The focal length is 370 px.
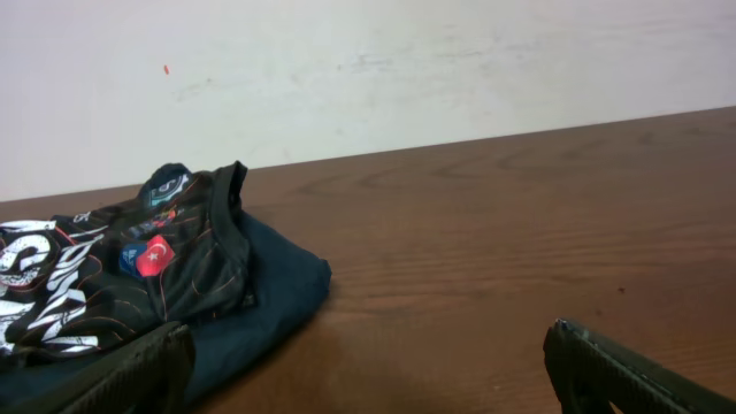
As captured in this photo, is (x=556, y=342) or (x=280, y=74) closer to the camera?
(x=556, y=342)

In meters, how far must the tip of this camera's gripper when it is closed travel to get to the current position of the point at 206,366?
0.189

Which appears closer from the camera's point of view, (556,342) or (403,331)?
(556,342)

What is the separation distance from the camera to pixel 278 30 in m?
0.520

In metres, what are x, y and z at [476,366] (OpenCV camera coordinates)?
(0.078, 0.117, 0.274)

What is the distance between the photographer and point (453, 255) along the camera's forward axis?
1.260 feet

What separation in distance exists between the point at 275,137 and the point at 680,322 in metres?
0.537

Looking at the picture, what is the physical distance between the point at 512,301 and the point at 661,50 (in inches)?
21.98

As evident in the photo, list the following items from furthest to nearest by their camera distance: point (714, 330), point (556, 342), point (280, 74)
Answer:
1. point (280, 74)
2. point (714, 330)
3. point (556, 342)

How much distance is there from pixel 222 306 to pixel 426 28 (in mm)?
474

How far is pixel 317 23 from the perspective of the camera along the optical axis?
20.49 inches

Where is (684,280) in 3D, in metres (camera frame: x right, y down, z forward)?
(0.278, 0.064, 0.326)

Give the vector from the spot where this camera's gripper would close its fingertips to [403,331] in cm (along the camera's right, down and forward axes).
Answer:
(2.8, 6.8, 21.3)

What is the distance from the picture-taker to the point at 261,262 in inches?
11.58

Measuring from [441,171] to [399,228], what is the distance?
0.504 ft

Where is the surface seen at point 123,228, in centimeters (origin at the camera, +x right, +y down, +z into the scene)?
(-20.2, 1.7, 30.3)

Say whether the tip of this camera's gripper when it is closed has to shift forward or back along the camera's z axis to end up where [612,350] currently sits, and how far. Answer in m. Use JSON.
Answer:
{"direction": "back", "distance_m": 0.022}

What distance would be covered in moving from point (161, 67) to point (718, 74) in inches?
35.29

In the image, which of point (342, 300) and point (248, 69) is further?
point (248, 69)

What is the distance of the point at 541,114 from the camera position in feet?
2.058

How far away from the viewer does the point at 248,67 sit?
53.8 cm

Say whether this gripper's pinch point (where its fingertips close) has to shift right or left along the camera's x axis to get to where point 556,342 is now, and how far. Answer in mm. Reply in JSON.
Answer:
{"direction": "right", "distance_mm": 46}

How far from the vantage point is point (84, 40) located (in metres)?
0.500

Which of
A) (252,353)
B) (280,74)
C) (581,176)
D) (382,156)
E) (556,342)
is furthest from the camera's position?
(382,156)

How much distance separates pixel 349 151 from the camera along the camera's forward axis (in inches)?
24.40

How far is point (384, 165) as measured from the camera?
1.917ft

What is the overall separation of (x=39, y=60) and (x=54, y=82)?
30 millimetres
